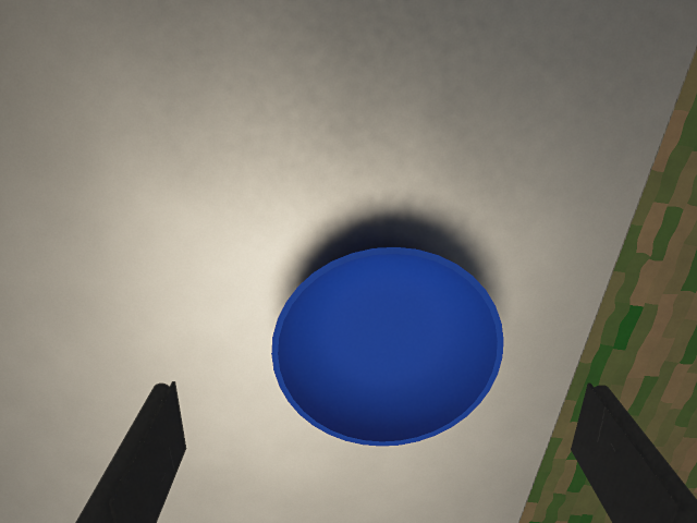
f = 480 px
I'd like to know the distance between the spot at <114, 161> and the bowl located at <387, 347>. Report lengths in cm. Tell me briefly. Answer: Looks like 15.6 centimetres.
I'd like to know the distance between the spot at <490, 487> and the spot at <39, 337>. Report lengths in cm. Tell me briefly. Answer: Looks like 26.8 centimetres.
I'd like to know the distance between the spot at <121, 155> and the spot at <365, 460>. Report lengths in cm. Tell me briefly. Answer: Looks like 20.9 centimetres.
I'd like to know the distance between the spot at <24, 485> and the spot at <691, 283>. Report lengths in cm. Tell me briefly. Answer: Looks like 109.9 centimetres.
